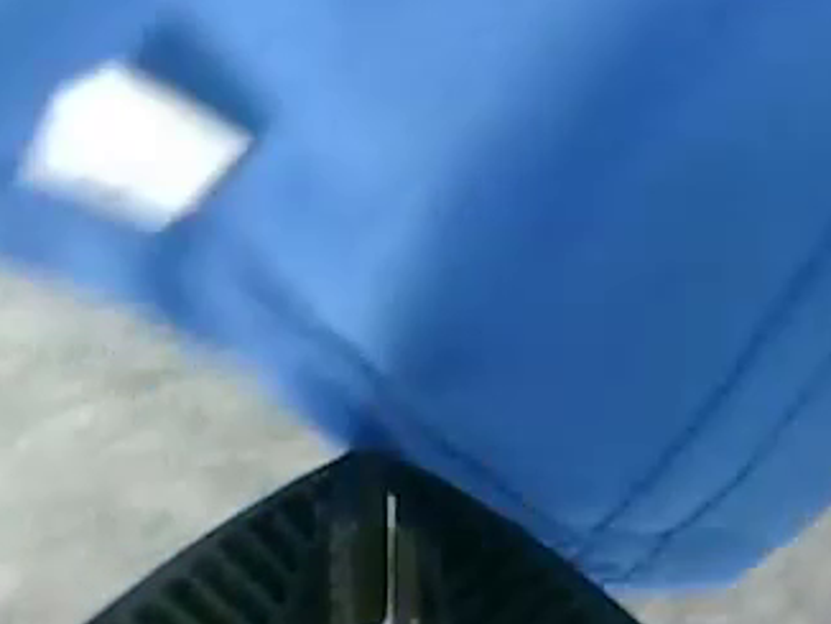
In cm, what is the displacement from the camera's optical center to the small white tag? Use the axes x right, y down, z forward.

(-3.4, -1.6, 11.8)

